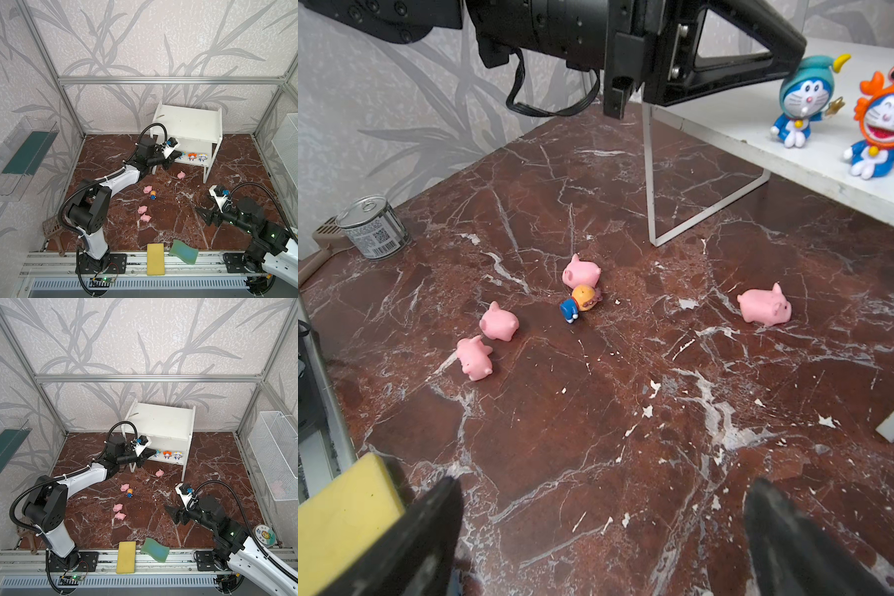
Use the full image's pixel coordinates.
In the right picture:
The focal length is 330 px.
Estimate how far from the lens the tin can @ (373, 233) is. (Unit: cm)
50.1 cm
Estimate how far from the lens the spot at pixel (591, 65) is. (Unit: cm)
22.1 cm
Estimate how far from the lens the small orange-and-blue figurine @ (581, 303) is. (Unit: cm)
37.0 cm
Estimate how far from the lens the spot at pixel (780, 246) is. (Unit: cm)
39.8 cm
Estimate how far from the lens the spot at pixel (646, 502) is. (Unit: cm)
25.6 cm
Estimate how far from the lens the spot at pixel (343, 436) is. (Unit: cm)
34.0 cm
